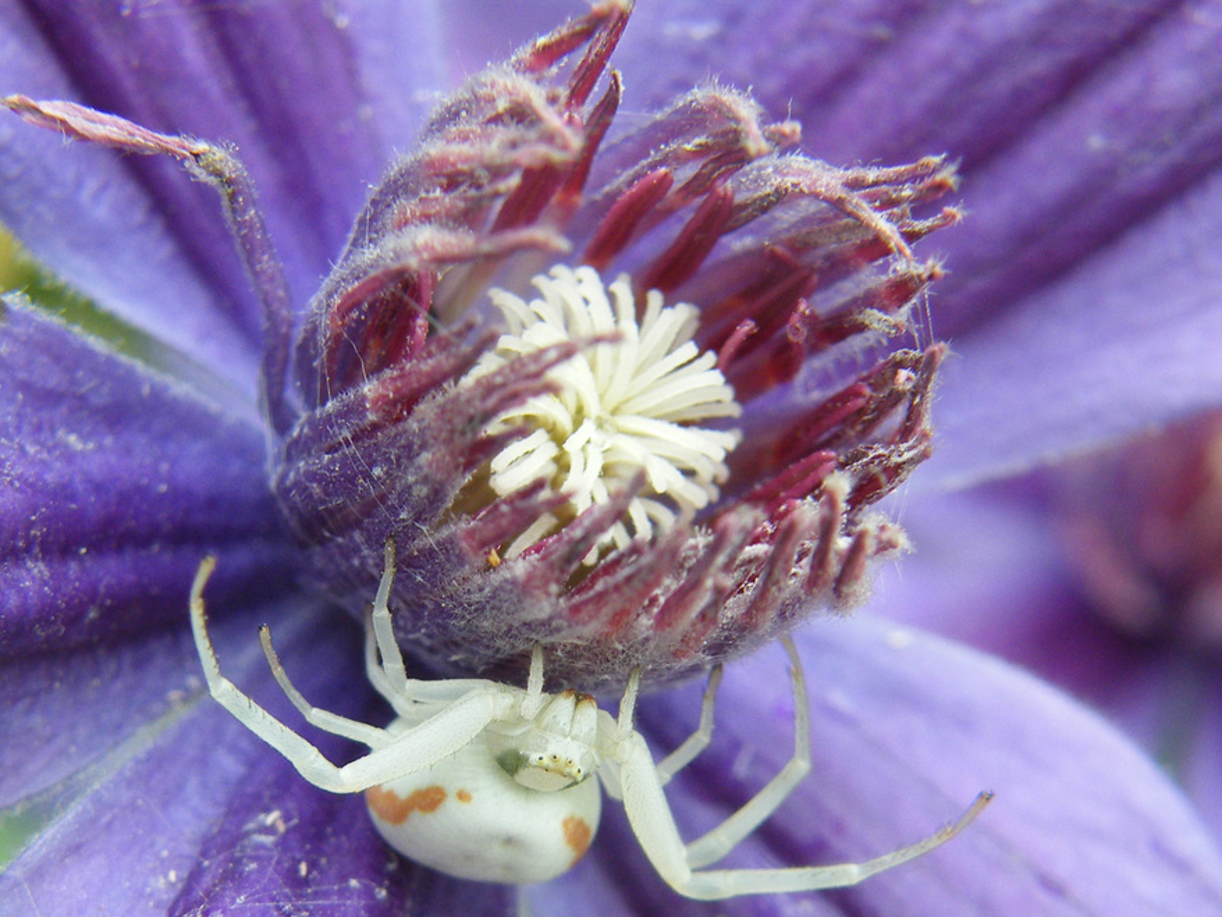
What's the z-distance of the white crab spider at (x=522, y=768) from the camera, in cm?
It's about 7.4 cm away.
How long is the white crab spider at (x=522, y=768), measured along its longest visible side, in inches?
About 0.8 in, I think.
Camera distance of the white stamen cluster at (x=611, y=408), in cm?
It's about 7.4 cm away.
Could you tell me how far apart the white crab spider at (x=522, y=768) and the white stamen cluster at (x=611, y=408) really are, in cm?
Roughly 1.0 cm.
